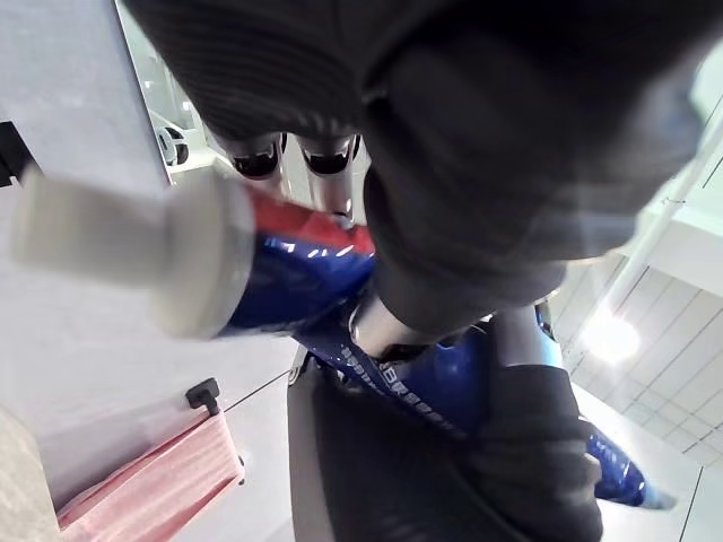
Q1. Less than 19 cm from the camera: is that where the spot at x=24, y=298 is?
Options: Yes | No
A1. No

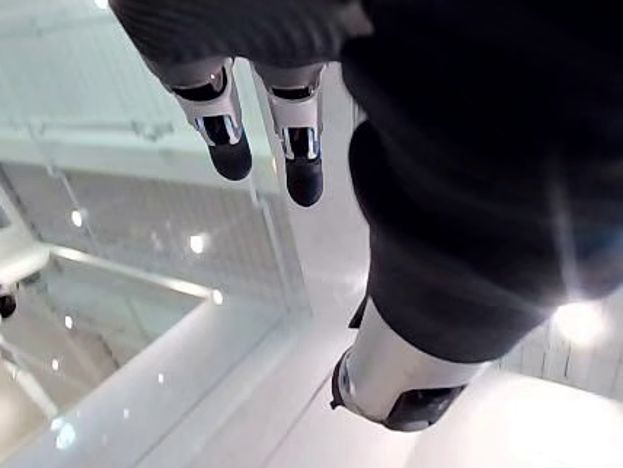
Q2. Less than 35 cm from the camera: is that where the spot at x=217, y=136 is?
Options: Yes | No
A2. Yes

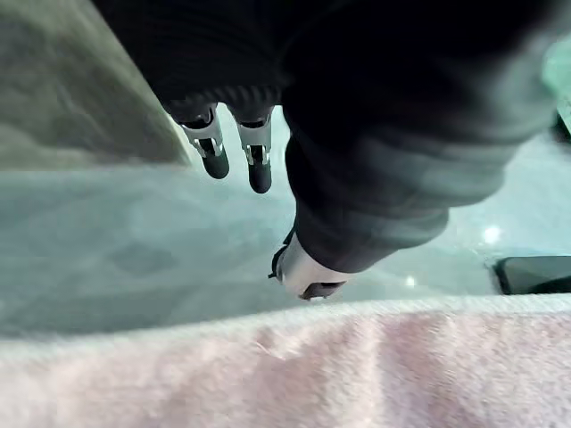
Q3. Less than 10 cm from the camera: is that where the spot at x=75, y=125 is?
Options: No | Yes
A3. No

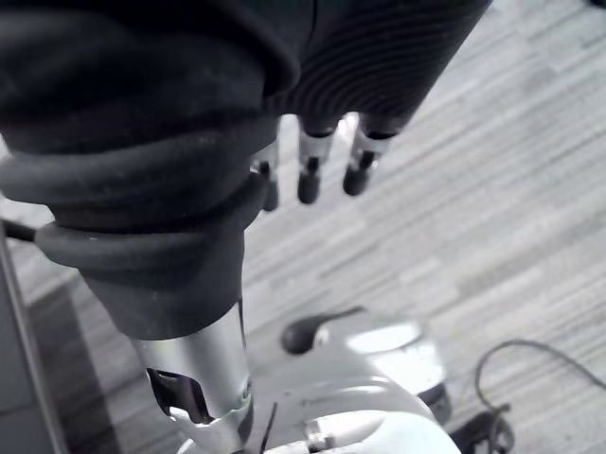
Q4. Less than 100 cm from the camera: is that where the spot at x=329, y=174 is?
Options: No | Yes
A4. Yes

